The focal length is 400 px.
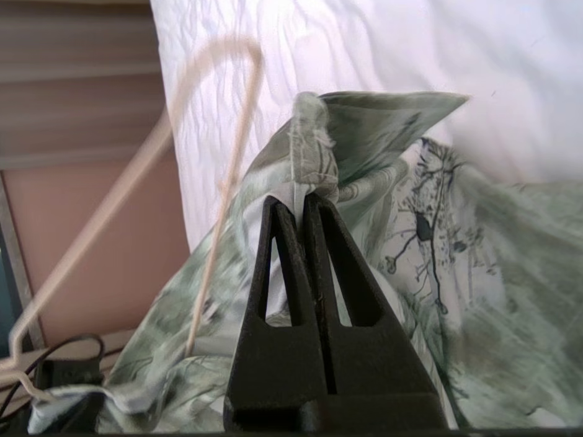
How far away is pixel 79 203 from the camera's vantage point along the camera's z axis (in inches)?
59.46

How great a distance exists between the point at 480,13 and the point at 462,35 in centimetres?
1.4

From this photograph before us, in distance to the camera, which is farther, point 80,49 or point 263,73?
point 80,49

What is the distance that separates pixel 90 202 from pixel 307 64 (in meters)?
1.411

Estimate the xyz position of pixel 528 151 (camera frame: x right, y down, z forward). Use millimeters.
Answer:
(121, -34, 210)

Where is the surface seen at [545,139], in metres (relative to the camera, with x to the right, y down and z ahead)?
(0.124, -0.038, 0.201)

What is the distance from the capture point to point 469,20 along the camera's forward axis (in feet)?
0.738

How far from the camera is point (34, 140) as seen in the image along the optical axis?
1.397 metres

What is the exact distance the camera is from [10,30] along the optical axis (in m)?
1.285

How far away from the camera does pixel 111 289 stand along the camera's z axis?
5.302 ft

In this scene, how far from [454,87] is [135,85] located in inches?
59.32

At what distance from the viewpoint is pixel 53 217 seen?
1483 millimetres

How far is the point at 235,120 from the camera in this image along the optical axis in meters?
0.561

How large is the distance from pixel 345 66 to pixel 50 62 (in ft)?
4.702

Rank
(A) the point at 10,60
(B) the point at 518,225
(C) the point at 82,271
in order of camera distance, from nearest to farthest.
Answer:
(B) the point at 518,225, (A) the point at 10,60, (C) the point at 82,271

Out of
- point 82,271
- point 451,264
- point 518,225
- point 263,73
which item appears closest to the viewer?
point 518,225

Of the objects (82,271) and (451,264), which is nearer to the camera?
(451,264)

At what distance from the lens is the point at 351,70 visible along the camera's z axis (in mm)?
320

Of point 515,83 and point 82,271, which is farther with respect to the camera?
point 82,271

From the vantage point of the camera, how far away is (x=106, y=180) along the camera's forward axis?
153.8cm

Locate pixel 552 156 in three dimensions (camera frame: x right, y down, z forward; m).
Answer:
(0.126, -0.030, 0.200)

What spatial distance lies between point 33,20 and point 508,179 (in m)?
1.611

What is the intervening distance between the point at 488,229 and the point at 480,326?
59mm
